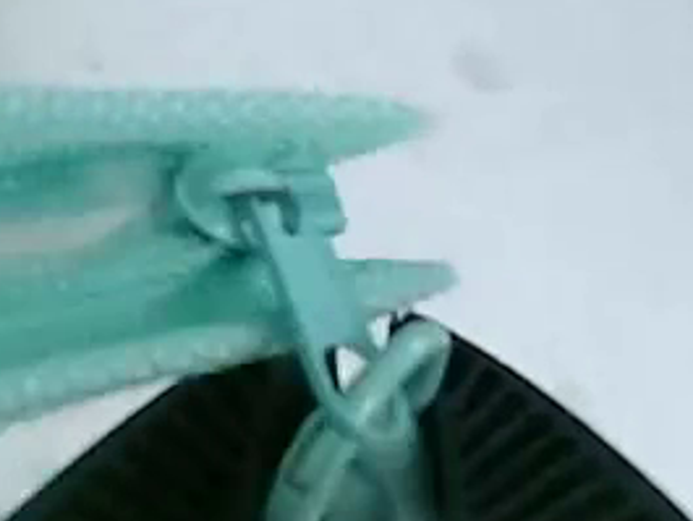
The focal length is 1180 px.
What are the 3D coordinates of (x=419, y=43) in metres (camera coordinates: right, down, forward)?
(0.023, -0.070, 0.375)

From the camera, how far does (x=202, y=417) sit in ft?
0.397

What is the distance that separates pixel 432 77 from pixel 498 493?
0.275m

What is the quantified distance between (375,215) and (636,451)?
4.62 inches

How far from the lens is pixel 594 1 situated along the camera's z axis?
0.410 metres

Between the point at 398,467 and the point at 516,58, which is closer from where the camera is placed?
the point at 398,467

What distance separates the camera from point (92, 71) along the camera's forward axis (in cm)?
32.7

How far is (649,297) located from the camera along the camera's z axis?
39.5 centimetres

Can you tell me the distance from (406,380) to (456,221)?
245 millimetres

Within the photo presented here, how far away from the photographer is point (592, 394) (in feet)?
1.239

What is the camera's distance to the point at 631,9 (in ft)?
1.367

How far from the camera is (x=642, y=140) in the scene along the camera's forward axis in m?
0.408

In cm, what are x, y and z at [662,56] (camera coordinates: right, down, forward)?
(11.5, -7.4, 41.9)

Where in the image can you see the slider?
(234,202)

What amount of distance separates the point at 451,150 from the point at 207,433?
0.866 ft

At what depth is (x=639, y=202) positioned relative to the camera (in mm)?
402

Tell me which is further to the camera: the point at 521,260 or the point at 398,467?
the point at 521,260
